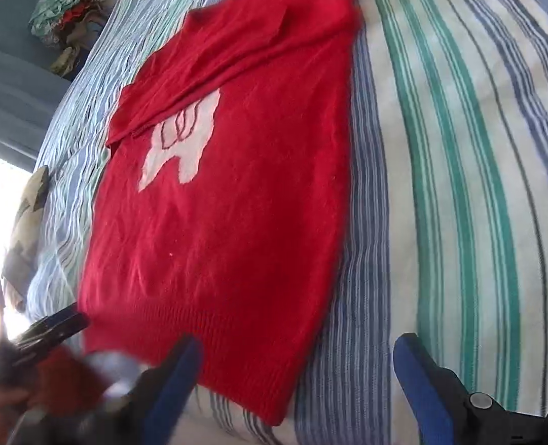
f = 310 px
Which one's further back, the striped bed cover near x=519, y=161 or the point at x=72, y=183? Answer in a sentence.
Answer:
Of the striped bed cover near x=519, y=161 and the point at x=72, y=183, the one farther from the camera is the point at x=72, y=183.
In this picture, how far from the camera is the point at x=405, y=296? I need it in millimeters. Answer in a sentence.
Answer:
Seen from the camera, the point at x=405, y=296 lies at a depth of 139 mm.
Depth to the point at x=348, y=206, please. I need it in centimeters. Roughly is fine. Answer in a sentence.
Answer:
The range from the camera to the point at x=348, y=206 is 18 cm.
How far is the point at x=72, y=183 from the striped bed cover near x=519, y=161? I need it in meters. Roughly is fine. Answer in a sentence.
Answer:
A straight line from the point at x=72, y=183 to the striped bed cover near x=519, y=161 would be 0.66 m long.
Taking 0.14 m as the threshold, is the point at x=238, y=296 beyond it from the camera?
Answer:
Yes.
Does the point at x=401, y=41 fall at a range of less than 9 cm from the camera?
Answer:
No.
